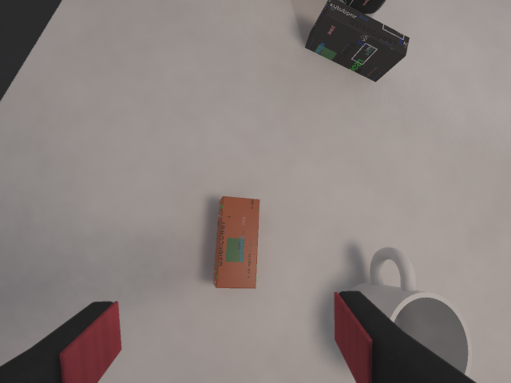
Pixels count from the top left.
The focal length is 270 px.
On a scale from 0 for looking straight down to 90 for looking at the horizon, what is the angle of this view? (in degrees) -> 17
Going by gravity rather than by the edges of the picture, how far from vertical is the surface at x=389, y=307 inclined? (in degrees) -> 1
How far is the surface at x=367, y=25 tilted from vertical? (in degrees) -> 90
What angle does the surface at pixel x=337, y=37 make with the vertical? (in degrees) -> 0
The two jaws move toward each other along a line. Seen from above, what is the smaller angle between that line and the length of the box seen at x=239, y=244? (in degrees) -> 85
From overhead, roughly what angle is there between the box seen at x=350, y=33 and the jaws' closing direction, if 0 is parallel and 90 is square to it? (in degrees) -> 21
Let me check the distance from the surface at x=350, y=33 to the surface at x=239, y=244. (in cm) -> 22
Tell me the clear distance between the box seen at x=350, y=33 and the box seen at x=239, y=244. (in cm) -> 18
